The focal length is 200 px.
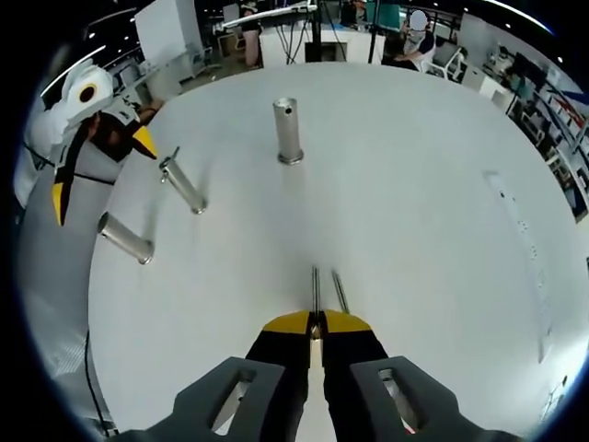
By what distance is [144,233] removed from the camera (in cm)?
15.7

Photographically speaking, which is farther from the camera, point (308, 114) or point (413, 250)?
point (308, 114)

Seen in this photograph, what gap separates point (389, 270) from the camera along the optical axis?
0.133 meters

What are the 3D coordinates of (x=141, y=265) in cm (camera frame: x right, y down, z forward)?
(-16.5, 4.0, 13.9)

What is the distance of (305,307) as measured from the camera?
124mm

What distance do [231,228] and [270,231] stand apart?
0.034 meters

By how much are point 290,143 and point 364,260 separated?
11.9 centimetres

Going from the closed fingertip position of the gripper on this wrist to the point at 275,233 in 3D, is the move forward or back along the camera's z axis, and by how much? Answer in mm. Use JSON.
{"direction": "forward", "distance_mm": 26}

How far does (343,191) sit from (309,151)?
0.206 ft

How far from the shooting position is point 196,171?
0.192m

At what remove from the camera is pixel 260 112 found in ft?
0.800

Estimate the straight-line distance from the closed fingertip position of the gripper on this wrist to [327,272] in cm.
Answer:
3.2

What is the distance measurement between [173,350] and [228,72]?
3.870m

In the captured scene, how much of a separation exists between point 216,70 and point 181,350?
175.22 inches

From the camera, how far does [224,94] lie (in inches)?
11.84

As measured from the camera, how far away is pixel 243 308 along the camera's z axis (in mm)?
124

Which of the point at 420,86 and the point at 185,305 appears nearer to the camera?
the point at 185,305

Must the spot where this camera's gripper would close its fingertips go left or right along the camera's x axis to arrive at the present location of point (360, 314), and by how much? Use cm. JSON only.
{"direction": "right", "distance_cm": 3.2}

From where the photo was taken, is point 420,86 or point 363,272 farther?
point 420,86

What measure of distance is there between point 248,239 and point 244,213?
2.6 cm

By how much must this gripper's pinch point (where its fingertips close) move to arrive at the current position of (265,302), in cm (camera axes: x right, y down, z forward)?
(-3.3, -0.8, 0.1)

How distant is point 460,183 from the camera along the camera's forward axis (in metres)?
0.172

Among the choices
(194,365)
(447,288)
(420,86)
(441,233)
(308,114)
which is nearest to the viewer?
(194,365)

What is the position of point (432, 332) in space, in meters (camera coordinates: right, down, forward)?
(0.093, 0.080, 0.107)

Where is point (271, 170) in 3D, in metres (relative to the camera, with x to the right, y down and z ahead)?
(-0.035, -0.053, 0.184)

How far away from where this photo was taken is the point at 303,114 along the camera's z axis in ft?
0.768

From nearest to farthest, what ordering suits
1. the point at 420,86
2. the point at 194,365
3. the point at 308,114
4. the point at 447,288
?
the point at 194,365 → the point at 447,288 → the point at 308,114 → the point at 420,86
